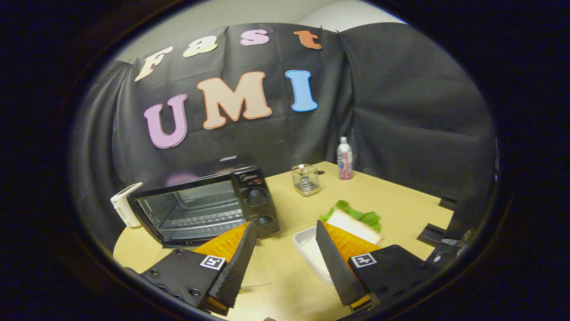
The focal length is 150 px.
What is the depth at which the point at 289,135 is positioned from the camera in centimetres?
77.0

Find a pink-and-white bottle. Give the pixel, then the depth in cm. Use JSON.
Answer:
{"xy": [344, 158], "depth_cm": 54.4}

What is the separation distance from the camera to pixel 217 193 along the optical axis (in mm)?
446

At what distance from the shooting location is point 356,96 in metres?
0.81

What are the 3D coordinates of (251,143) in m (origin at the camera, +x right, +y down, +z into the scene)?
(-0.182, -0.135, 0.716)

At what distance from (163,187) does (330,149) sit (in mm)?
851

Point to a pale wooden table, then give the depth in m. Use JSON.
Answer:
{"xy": [400, 200], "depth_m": 0.326}

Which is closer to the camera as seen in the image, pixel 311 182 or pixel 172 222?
pixel 172 222

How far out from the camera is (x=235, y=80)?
0.59 m

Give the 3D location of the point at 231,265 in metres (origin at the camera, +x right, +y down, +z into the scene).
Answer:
(-0.034, 0.069, 0.063)

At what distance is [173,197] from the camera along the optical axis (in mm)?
380

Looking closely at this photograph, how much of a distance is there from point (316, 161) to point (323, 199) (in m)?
0.43

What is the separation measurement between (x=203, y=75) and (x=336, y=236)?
892mm

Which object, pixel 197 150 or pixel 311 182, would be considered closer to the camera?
pixel 311 182

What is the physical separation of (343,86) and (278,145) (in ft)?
2.11

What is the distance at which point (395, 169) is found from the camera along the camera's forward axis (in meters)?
0.72

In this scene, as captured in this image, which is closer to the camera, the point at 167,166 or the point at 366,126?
the point at 167,166

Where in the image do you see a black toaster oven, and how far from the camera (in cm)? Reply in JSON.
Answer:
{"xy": [209, 205], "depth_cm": 41.1}

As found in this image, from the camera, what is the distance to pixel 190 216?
34.3 cm

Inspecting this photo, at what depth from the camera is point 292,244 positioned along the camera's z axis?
0.28 metres

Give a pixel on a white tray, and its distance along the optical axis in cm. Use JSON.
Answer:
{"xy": [307, 242], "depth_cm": 23.2}
